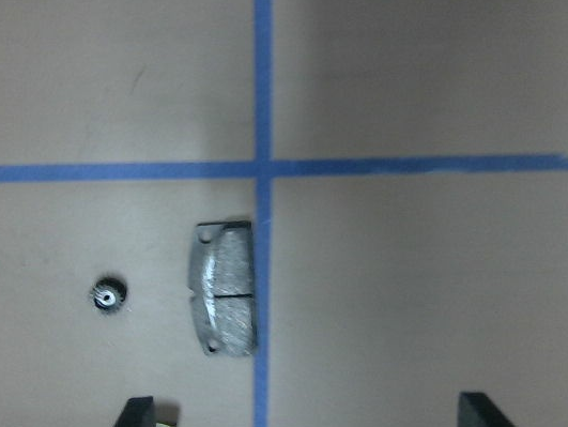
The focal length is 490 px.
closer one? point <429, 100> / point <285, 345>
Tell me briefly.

Point <429, 100>, by the look of it.

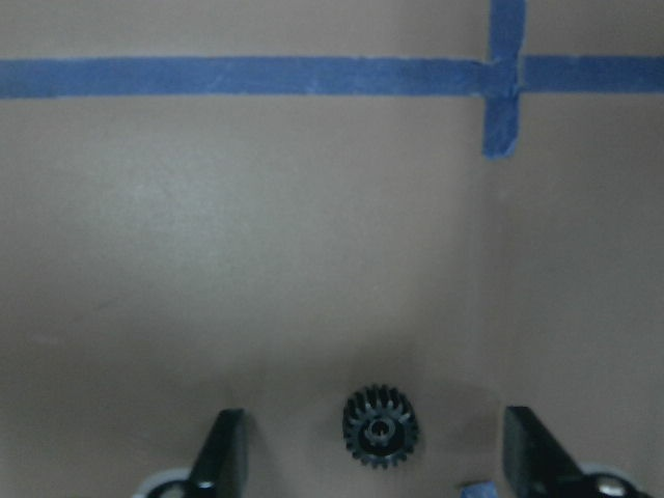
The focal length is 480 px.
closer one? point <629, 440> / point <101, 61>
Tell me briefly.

Point <101, 61>, by the look of it.

